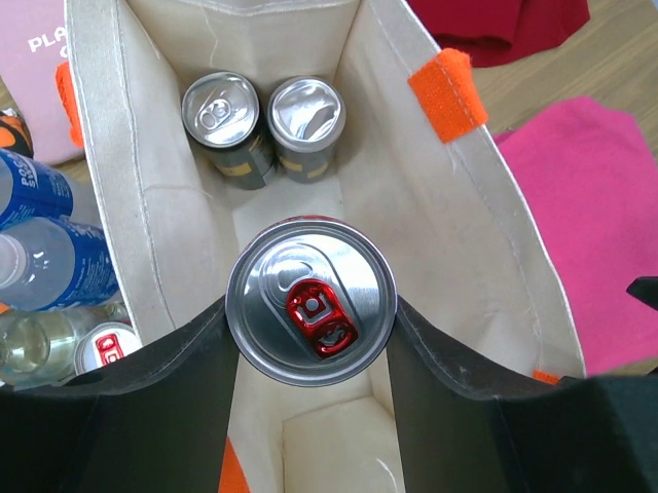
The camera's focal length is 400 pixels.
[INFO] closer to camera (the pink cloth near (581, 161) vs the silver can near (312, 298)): The silver can
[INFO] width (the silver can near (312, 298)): 0.051 meters
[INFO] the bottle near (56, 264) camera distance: 0.248 meters
